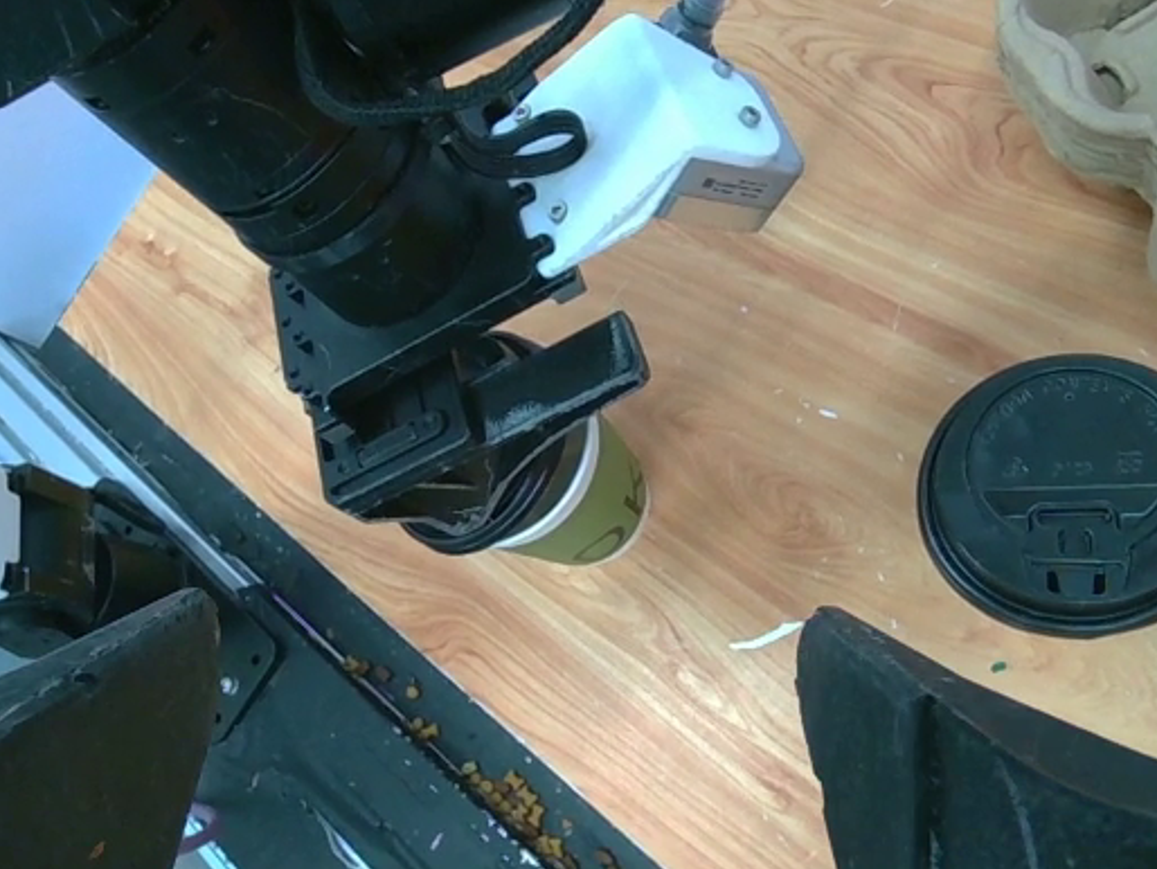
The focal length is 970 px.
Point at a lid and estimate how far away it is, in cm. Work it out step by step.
Pixel: (1081, 471)
Opposite edges: (1081, 356), (1081, 635)
Apparent span = 635 − 356 = 279 px
Actual span ≈ 8.5 cm
Depth = focal length × actual span ÷ apparent span = 970 × 8.5 ÷ 279 = 29.6 cm
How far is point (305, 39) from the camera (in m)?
0.19
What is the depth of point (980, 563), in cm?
29.2
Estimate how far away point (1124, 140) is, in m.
0.35
